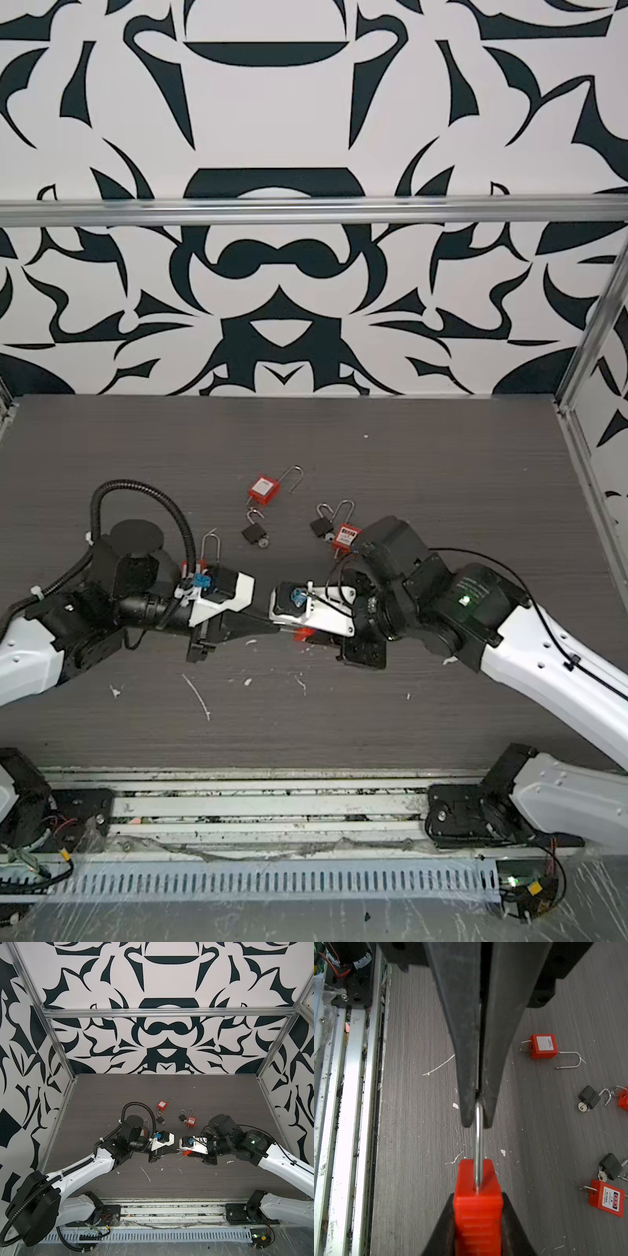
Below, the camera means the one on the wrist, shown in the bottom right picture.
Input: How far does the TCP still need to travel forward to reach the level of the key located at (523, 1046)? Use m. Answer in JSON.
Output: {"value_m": 0.285}
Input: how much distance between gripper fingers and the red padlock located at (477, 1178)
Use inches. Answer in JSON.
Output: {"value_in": 0.9}
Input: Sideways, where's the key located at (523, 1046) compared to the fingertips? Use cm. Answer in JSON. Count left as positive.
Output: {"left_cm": -9.3}
